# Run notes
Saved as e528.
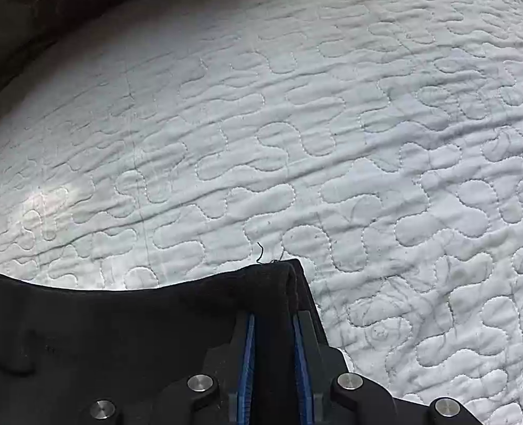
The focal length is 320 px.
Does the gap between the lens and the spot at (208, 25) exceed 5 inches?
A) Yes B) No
A
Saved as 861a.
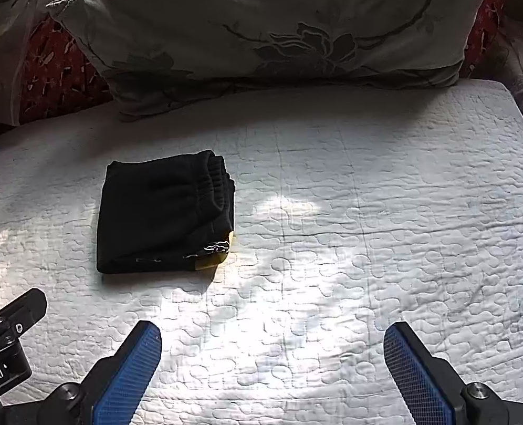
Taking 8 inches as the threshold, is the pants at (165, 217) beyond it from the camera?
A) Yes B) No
A
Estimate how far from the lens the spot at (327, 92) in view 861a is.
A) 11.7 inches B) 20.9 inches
B
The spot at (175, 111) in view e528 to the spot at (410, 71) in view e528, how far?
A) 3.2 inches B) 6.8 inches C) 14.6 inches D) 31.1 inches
B
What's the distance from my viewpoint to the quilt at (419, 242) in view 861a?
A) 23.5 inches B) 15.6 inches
B
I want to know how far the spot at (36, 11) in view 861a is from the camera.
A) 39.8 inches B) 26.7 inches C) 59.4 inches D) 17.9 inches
D
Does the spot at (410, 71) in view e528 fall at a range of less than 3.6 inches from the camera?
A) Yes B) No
B
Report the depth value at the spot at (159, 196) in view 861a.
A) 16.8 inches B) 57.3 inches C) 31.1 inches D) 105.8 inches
A
